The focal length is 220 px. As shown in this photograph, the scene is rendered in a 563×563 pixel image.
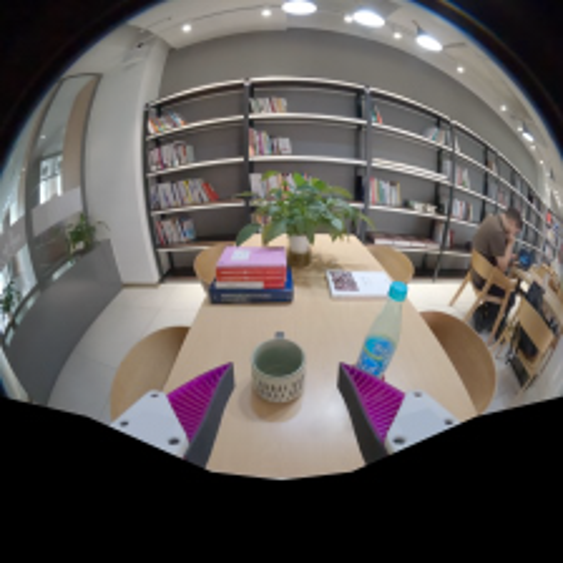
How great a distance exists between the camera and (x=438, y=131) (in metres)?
1.463

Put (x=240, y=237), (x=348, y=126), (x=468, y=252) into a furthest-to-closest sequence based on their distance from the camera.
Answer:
1. (x=468, y=252)
2. (x=348, y=126)
3. (x=240, y=237)

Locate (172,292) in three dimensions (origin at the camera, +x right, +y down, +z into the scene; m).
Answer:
(-1.164, 0.126, 2.116)

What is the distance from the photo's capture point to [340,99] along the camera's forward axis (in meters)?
1.580

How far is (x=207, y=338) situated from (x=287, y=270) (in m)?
0.359

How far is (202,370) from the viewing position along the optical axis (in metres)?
0.431

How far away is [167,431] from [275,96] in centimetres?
243.3

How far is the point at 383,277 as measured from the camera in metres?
0.764

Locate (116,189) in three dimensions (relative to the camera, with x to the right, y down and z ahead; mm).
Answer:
(-1730, -952, 1636)

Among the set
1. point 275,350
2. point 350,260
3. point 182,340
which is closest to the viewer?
point 275,350

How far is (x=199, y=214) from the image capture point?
2.214 metres

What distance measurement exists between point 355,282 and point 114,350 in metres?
1.814

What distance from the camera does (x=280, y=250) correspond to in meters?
0.727

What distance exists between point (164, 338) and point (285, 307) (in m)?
0.377

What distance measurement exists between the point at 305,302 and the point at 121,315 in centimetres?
199.2

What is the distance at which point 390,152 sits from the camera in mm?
1821

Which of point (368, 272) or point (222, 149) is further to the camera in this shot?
point (222, 149)

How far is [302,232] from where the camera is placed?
0.678 metres

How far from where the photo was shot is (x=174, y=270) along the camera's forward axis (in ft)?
8.130

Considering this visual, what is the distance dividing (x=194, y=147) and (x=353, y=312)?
222.1cm

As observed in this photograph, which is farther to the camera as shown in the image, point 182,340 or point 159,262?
point 159,262

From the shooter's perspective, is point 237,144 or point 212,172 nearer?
point 237,144

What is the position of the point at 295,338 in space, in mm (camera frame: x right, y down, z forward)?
(32, 141, 531)
